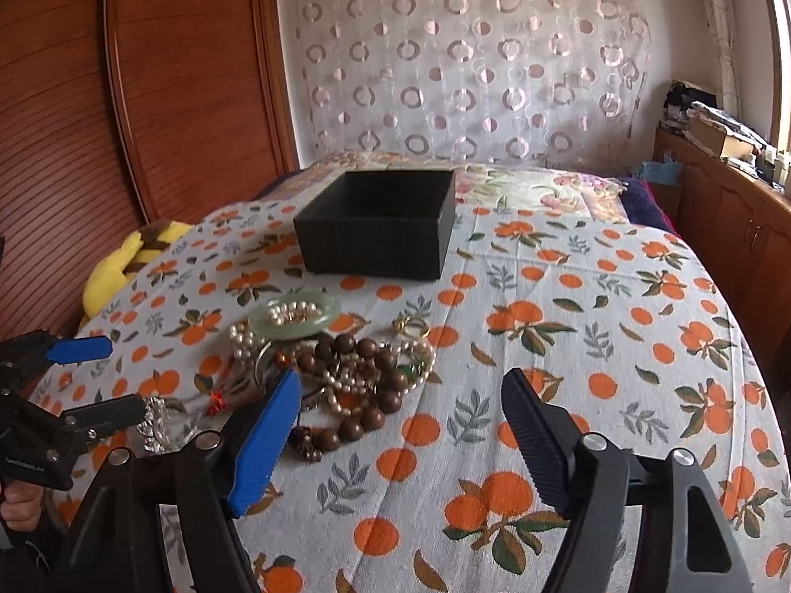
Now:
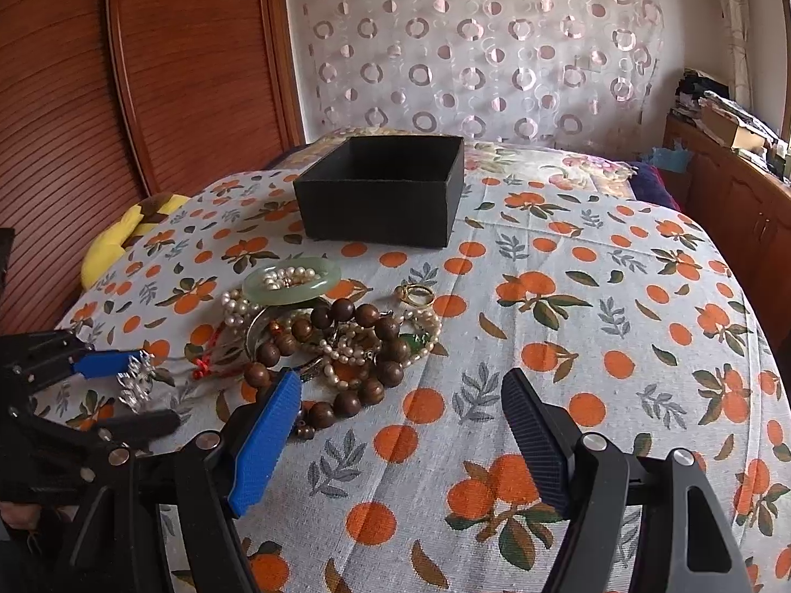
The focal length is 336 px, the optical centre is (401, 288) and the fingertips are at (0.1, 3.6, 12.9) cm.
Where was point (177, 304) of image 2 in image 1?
[184, 335]
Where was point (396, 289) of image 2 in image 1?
[392, 322]
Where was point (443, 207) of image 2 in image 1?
[435, 242]
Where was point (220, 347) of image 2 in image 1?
[231, 380]
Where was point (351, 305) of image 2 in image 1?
[352, 339]
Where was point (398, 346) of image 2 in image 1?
[396, 376]
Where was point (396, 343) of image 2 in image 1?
[395, 373]
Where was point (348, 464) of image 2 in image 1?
[354, 484]
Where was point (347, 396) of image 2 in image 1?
[351, 423]
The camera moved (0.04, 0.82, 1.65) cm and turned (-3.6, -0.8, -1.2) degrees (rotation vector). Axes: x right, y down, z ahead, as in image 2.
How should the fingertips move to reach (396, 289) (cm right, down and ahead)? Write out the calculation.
In image 1: (392, 322)
Lens distortion: small
With the camera's turn undone = (392, 322) rotated by (3.6, 0.8, 1.2) degrees = (396, 301)
Disparity in y = 301 - 289 = 12 px
Pixels from centre = 301 - 288 = 13 px
Depth = (focal length * move down - pixels from centre * move ahead) / disparity = (336 * 0.82 - 13 * 1.65) / 12 = (275.52 - 21.45) / 12 = 254.07 / 12 = 21.2 cm
Right of the camera = (x - centre x) * depth / focal length = (396 - 401) * 21.2 / 336 = -0.3 cm
Down from the camera = (y - centre y) * depth / focal length = (289 - 288) * 21.2 / 336 = 0.1 cm
Offset = (right, down, depth) - fingertips = (-0.3, 0.1, 21.2) - (0.1, 3.6, 12.9) = (-0.4, -3.5, 8.3) cm
If I closed now, would that point be between the fingertips? no
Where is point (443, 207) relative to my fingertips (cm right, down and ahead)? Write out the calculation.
In image 1: (435, 242)
Lens distortion: too large to triangulate
Depth: about 23.5 cm
Right of the camera: about 3.1 cm
Down from the camera: about -5.8 cm
Offset = (right, down, depth) - fingertips = (3.1, -5.8, 23.5) - (0.1, 3.6, 12.9) = (3.0, -9.4, 10.6) cm
If I closed now, would that point be between the fingertips? no
